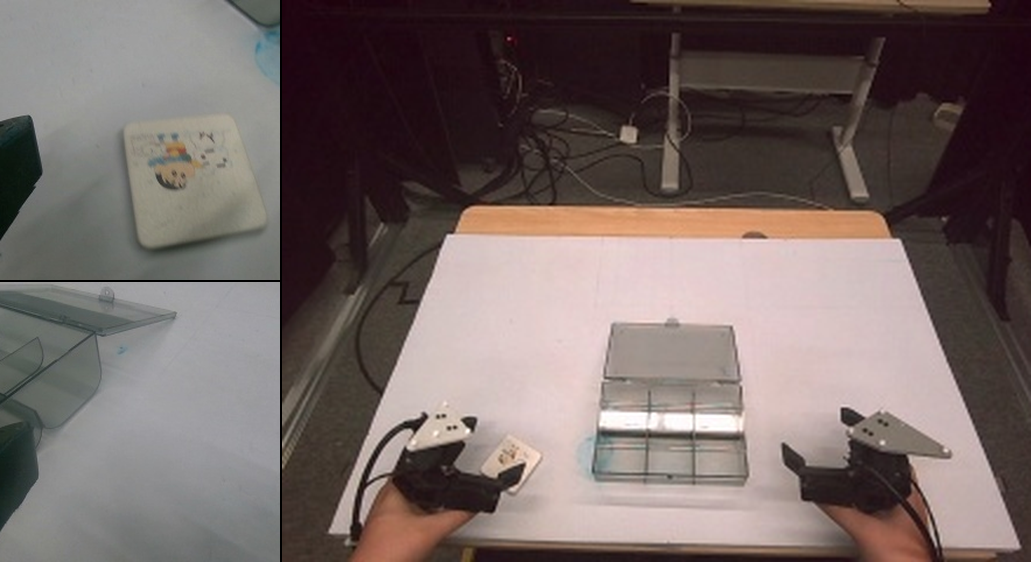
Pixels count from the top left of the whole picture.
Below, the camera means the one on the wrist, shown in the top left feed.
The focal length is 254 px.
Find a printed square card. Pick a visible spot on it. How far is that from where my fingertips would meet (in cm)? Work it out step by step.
Where the fingertips would meet: at (164, 129), depth ≈ 10.8 cm
Printed square card: at (194, 177), depth ≈ 12.1 cm
Ahead = object depth − fingertip depth = 12.1 − 10.8 = 1.3 cm
Right of the fingertips ≈ 1.5 cm
Down from the fingertips ≈ 2.3 cm
Straight-line distance = √(ahead² + right² + down²) = √(1.3² + 1.5² + 2.3²) = 3.0 cm
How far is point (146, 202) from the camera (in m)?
0.11
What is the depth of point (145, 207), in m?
0.11
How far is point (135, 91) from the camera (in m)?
0.14
